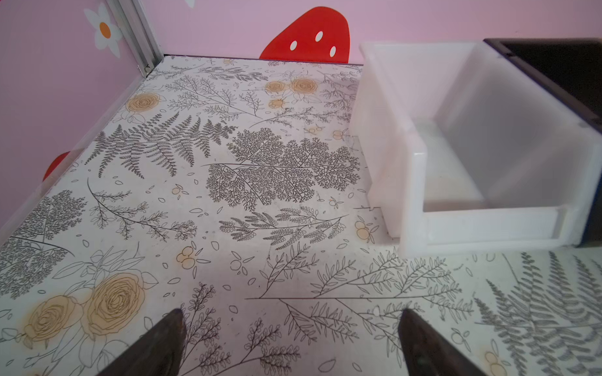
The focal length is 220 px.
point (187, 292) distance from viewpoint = 0.153 m
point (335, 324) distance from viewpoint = 0.145 m
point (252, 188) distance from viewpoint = 0.208 m
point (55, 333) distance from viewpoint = 0.134 m
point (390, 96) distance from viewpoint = 0.162 m
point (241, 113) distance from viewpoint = 0.276 m
